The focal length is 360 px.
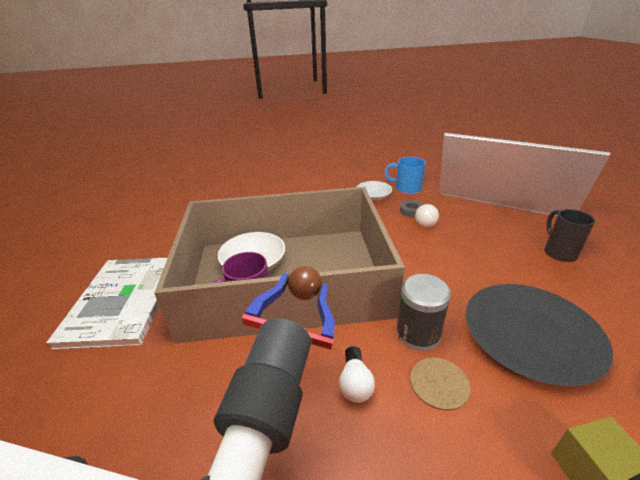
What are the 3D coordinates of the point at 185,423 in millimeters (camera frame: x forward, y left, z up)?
(507, 191, -260)

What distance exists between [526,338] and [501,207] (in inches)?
18.33

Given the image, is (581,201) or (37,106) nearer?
(581,201)

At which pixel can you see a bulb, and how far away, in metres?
(356, 377), 0.500 metres

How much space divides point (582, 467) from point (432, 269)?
410 mm

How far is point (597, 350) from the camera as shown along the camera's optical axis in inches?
22.18

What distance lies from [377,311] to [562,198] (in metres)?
0.582

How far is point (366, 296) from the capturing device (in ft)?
2.011

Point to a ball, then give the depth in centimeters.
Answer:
(304, 283), 42.4 centimeters

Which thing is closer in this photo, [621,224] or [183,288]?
[183,288]

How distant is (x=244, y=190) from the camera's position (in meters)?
1.106

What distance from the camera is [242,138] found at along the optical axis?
4.951 feet

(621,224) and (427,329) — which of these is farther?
(621,224)

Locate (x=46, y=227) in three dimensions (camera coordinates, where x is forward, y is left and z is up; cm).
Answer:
(96.6, 73.9, 3.4)

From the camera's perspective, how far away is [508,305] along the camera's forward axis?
0.662 metres

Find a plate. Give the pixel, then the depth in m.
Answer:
[539, 334], 0.607 m

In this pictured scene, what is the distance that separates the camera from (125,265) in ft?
2.576

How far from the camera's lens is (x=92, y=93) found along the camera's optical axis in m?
2.364

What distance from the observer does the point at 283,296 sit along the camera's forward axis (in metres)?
0.591

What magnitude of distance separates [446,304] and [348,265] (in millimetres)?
275

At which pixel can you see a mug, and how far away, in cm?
(567, 234), 73.6 cm
